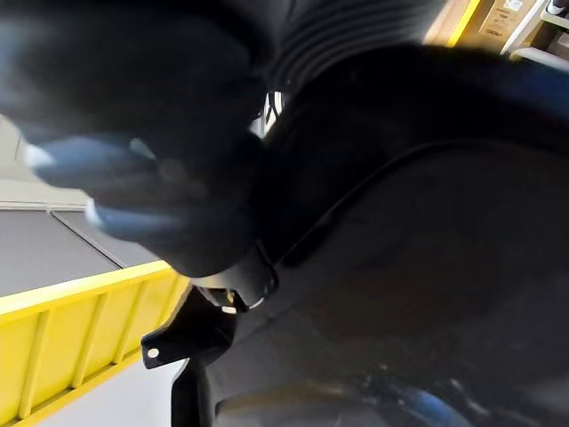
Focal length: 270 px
From the camera's point of view, is pixel column 304, row 60 more than 3 centimeters away? yes
Tell me the distance from the viewpoint to pixel column 409, row 289. Round it. roughly 9 centimeters
Between pixel column 404, row 321 and pixel column 379, row 24, which is nearer the lens? pixel column 379, row 24
